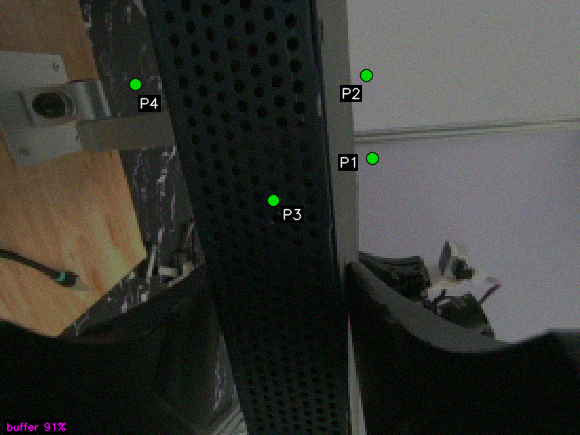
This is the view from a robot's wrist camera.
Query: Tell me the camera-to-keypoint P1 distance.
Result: 40.1 inches.
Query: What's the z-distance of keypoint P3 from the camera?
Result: 3.9 inches.
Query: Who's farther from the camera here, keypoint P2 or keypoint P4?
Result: Keypoint P2.
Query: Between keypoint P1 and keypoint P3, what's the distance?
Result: 38.0 inches.
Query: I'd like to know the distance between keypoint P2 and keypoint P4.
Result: 24.5 inches.
